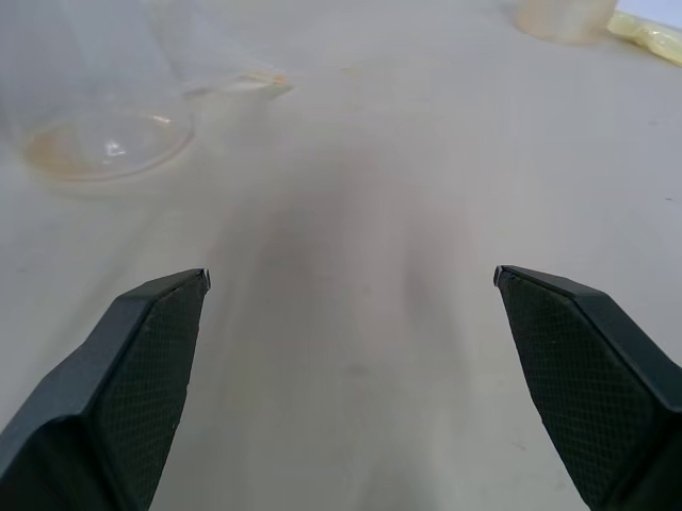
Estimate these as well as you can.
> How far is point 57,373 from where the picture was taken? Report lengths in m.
0.060 m or so.
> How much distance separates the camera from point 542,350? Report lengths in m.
The depth is 0.083 m.
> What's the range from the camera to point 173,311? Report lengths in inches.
Estimated at 3.1 in.
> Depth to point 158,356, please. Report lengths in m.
That's 0.072 m.
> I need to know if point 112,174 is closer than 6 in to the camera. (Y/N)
N
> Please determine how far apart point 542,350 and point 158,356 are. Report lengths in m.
approx 0.072 m
